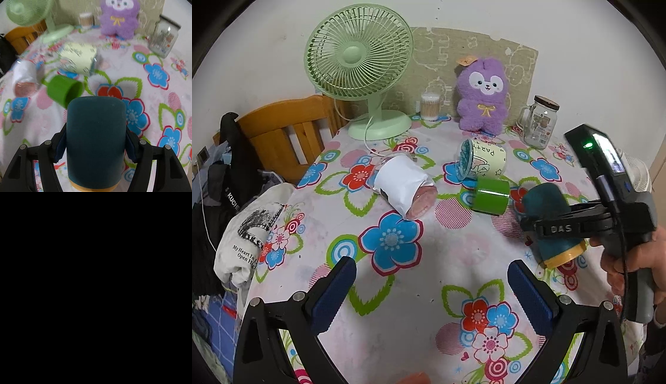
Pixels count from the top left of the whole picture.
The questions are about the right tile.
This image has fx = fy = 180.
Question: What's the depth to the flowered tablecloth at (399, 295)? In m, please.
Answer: 0.185 m

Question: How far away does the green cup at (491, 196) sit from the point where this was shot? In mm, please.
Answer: 236 mm

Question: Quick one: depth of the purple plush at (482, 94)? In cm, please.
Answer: 37.8 cm

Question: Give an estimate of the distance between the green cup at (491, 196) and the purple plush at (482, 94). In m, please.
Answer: 0.304 m

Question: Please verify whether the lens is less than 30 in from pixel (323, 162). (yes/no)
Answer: yes

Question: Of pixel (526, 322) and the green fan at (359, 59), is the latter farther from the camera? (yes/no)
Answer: yes

